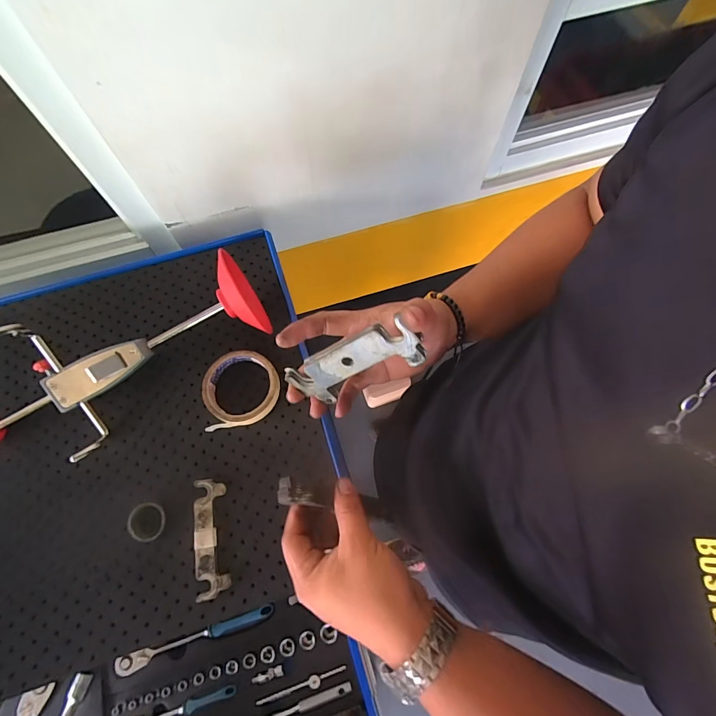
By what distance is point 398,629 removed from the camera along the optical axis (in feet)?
0.85

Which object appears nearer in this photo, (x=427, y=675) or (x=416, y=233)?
(x=427, y=675)

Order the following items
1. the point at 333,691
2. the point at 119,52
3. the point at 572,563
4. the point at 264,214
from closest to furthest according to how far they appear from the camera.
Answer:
the point at 572,563, the point at 119,52, the point at 333,691, the point at 264,214

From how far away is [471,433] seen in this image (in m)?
0.32

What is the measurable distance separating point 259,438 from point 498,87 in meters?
0.56

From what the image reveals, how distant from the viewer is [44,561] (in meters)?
0.42

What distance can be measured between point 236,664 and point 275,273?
1.595ft

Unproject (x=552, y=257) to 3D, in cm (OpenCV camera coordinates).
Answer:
(17.9, -9.2, 35.2)

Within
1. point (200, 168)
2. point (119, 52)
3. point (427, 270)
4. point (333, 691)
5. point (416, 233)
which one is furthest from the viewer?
point (427, 270)

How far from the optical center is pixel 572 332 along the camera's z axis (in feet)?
0.83

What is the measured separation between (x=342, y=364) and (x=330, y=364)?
0.034 feet

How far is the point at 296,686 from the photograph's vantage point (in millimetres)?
445

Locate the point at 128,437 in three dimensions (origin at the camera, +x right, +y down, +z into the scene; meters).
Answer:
(-0.279, 0.096, 0.464)

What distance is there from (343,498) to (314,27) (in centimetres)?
47.9

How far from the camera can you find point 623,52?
3.378 feet

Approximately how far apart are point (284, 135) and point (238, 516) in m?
0.47

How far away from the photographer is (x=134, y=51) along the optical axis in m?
0.38

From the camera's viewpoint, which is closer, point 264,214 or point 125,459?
point 125,459

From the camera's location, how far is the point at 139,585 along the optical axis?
40.9 centimetres

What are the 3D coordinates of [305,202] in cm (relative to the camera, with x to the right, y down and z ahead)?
(-8.4, -24.6, 60.5)

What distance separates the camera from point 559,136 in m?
0.69

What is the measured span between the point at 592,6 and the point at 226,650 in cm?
91.6

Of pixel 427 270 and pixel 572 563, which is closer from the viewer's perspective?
pixel 572 563
